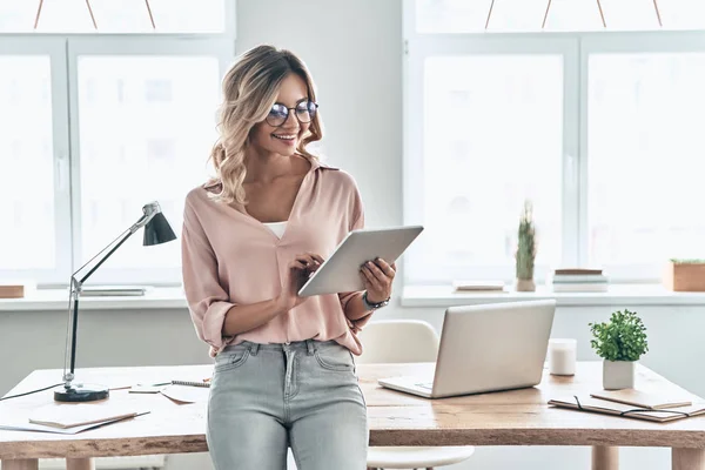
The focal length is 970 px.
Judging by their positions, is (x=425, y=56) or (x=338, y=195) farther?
(x=425, y=56)

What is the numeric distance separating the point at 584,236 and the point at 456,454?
1490mm

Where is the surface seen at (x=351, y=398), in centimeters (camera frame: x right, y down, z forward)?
(0, 38, 225)

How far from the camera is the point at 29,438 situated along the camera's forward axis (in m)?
2.18

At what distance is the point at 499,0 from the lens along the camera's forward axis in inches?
168

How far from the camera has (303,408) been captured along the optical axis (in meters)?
2.22

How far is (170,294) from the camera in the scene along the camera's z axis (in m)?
3.97

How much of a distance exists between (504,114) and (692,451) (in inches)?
89.7

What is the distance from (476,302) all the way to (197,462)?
128 cm

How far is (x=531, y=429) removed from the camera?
2.23 metres

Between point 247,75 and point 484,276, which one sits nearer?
point 247,75

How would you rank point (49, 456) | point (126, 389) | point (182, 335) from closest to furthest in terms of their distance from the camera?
point (49, 456), point (126, 389), point (182, 335)

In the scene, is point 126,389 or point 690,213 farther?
point 690,213

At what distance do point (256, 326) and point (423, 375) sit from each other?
26.8 inches

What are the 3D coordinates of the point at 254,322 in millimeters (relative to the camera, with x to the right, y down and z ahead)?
(-231, 206, 2293)

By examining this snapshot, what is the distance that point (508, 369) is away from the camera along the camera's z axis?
2576 mm

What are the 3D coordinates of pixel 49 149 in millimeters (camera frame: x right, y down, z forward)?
(-1281, -361, 4125)

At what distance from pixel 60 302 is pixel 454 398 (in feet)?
6.33

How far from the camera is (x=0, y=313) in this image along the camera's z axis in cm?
386

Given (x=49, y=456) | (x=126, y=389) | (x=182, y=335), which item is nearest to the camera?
(x=49, y=456)

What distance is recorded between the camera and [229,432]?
2.17 metres

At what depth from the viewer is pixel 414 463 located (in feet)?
9.82

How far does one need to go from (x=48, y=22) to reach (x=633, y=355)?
2867mm
